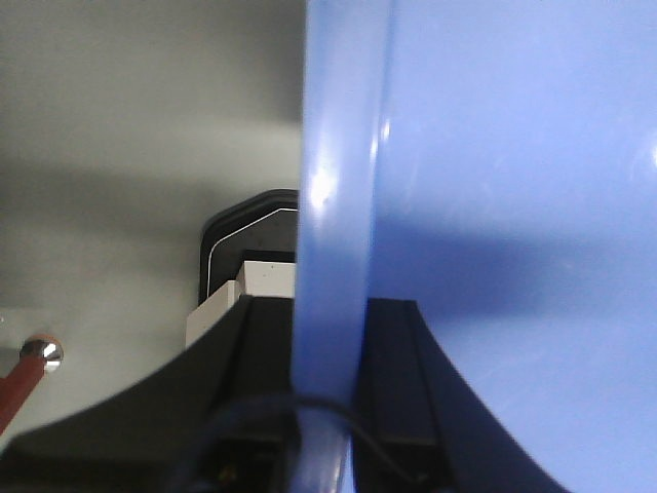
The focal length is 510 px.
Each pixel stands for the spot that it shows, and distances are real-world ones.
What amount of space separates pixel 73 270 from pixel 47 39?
50.8 centimetres

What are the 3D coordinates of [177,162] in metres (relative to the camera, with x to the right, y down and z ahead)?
(-0.265, -0.114, 0.963)

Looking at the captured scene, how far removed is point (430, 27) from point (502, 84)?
0.087ft

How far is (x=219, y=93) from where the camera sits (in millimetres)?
960

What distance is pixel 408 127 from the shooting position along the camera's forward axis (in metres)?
0.14

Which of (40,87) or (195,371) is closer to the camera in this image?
(195,371)

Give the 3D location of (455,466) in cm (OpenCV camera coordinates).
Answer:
(1.8, 3.1, 6.4)

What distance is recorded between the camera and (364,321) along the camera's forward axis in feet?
0.33

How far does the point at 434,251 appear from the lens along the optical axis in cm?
13.6

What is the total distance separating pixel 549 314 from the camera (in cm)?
13.7

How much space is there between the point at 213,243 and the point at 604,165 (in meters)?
0.94

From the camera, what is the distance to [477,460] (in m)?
0.07

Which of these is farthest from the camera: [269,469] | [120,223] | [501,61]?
[120,223]

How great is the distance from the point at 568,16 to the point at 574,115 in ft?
0.09

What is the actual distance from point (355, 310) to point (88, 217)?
0.95 metres

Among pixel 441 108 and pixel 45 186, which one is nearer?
pixel 441 108

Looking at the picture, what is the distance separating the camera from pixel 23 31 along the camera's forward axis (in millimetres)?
1085

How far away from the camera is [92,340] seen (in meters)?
0.98

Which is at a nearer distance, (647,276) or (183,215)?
(647,276)

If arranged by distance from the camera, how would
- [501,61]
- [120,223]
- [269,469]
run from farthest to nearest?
[120,223] → [501,61] → [269,469]

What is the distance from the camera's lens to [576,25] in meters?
0.13

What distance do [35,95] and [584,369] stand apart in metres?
1.13

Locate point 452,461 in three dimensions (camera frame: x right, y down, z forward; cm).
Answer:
(1.8, 3.1, 6.5)
